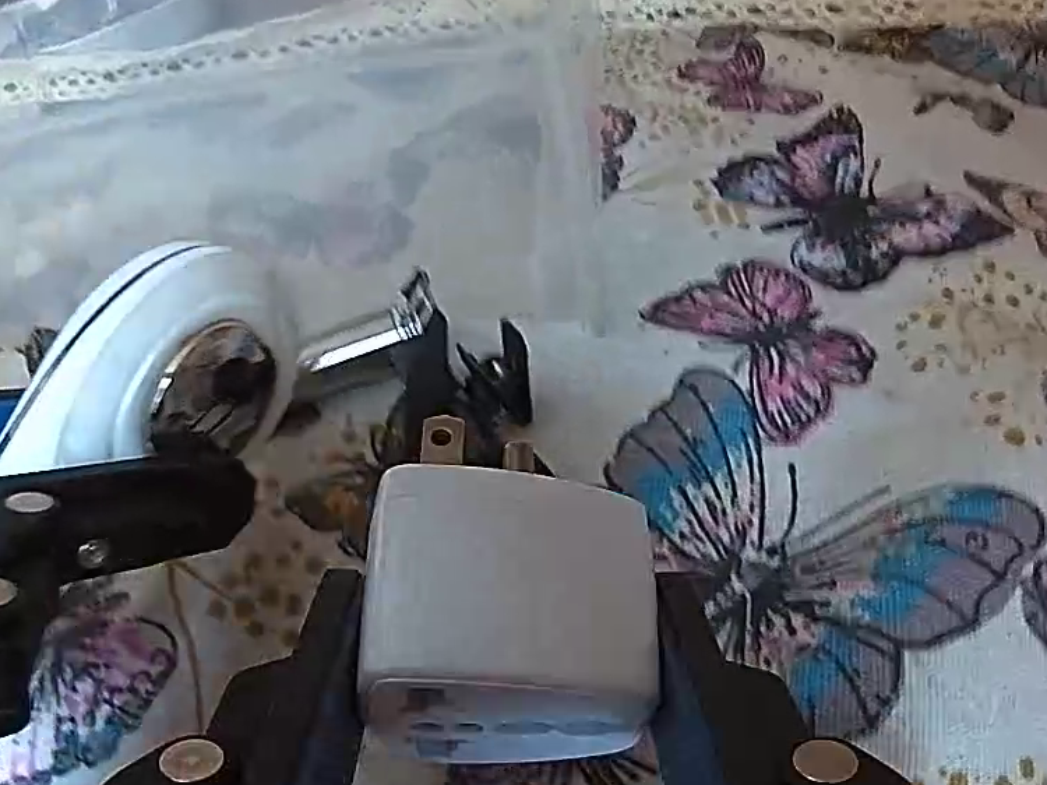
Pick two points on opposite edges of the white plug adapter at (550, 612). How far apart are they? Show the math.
Actual span ≈ 3.4 cm
Endpoints: (363, 612), (655, 612)
Span in the image = 655 − 363 = 292 px
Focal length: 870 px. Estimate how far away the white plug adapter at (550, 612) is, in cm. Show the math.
Distance from the camera = focal length × actual span / span in the image = 870 × 3.4 / 292 = 10.1 cm
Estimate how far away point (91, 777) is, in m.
0.14
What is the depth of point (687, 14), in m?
0.32
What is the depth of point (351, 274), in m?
0.20
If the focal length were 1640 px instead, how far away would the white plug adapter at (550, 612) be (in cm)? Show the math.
Distance from the camera = focal length × actual span / span in the image = 1640 × 3.4 / 292 = 19.1 cm
